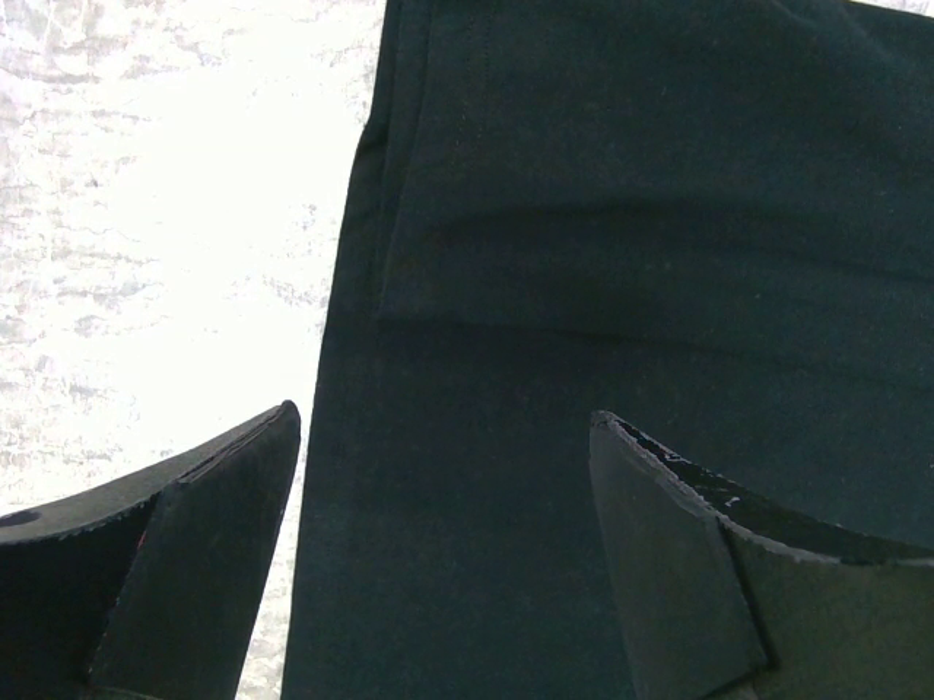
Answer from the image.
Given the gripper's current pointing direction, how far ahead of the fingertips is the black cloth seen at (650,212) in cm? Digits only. 10.0
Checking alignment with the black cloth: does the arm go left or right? right
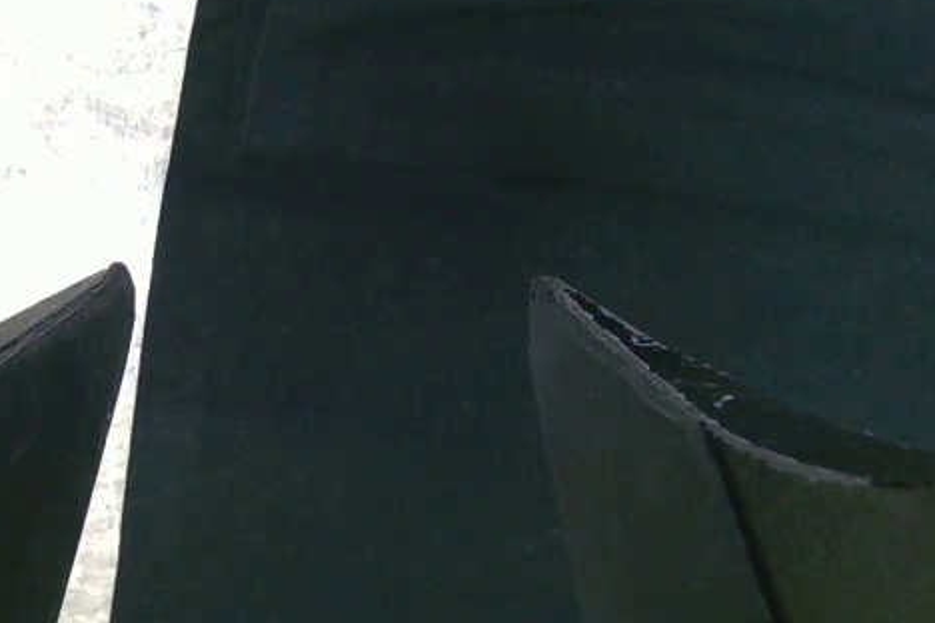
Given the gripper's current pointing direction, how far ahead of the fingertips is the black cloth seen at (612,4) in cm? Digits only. 10.8
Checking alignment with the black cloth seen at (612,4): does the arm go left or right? right
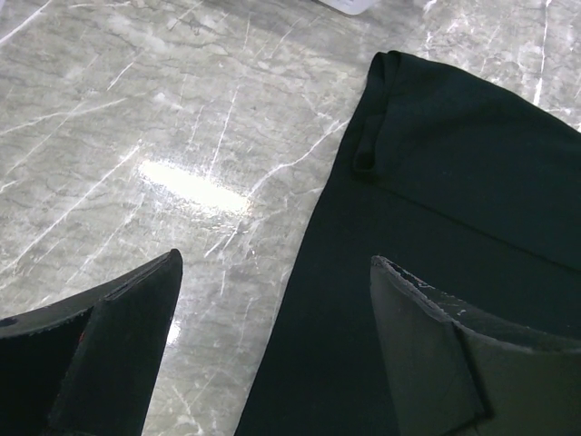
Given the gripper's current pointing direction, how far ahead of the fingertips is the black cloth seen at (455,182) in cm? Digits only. 15.8
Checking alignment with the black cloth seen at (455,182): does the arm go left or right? right
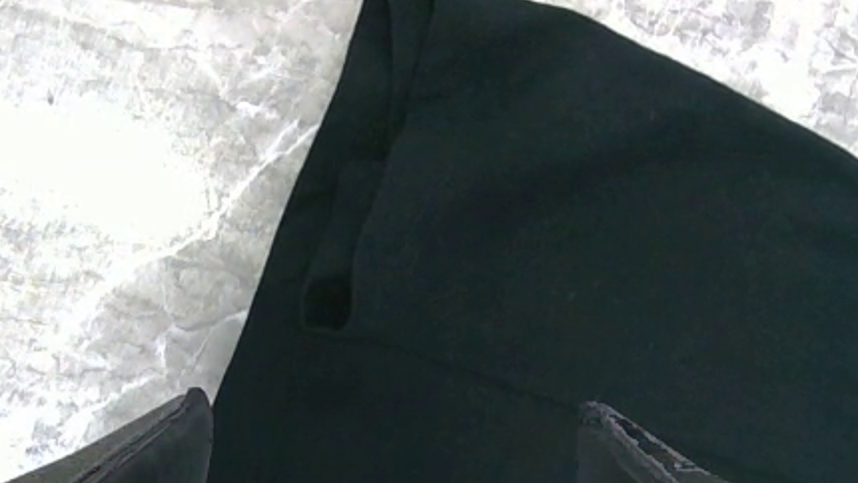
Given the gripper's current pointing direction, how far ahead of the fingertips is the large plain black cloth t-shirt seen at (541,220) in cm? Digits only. 12.8
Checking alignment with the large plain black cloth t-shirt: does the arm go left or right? right
